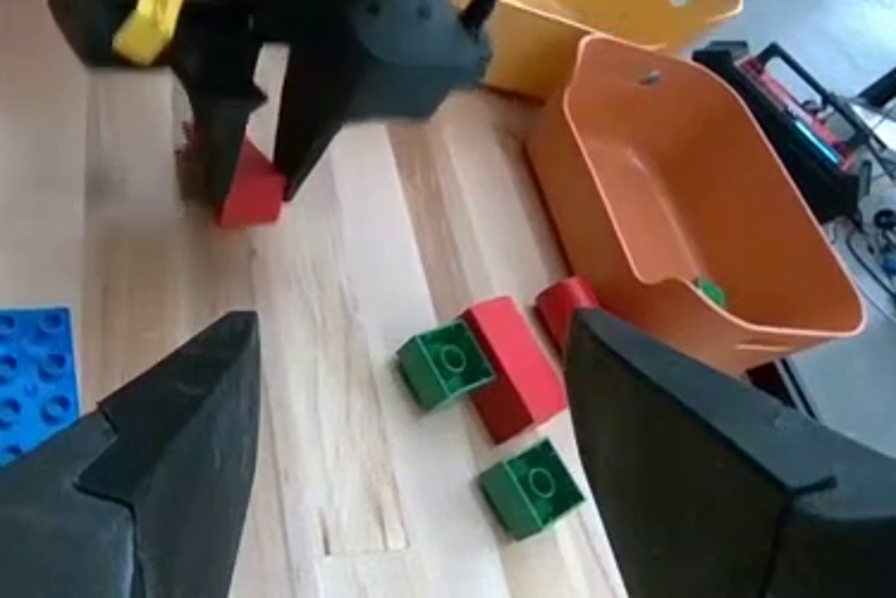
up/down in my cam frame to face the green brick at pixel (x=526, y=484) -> down
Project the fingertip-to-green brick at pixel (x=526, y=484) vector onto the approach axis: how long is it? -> approx. 17.6 cm
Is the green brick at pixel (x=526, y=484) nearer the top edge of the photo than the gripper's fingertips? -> no
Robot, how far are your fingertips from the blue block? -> approx. 20.3 cm
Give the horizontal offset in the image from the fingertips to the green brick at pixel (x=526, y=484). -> right by 7.1 cm
